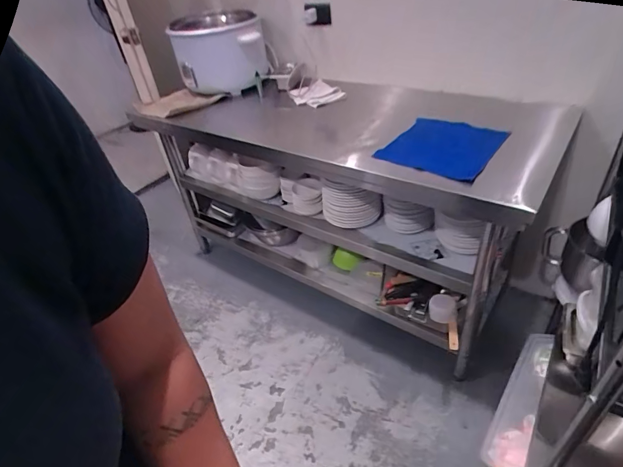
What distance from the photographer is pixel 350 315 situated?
5.052 ft

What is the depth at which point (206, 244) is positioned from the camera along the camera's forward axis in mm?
1974

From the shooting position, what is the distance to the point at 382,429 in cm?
122.2

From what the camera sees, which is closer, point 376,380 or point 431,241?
point 431,241

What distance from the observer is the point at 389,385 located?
4.365ft

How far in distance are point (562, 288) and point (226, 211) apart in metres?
1.349

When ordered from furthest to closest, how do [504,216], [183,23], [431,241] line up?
[183,23] > [431,241] > [504,216]

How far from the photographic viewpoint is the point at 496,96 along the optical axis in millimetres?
1185

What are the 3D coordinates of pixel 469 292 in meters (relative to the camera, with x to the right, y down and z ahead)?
(0.444, 0.167, 1.068)

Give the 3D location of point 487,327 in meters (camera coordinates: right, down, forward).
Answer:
(0.609, 0.327, 1.317)

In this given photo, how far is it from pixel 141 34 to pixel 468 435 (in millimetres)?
1923

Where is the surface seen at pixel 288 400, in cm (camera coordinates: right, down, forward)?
(-7.9, 58.7, 133.5)

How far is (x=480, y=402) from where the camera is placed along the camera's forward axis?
122.7cm

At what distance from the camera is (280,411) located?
1.314 metres

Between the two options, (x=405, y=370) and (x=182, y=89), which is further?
(x=182, y=89)

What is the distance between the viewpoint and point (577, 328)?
854mm

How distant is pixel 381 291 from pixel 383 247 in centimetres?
21.1

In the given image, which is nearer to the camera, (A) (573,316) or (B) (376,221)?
(A) (573,316)

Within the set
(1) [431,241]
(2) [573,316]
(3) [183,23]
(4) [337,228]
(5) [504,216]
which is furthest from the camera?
(3) [183,23]

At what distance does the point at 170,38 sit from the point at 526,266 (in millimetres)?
1651

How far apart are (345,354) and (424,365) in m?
0.288

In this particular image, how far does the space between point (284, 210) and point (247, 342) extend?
0.568m

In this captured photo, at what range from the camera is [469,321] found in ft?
3.716
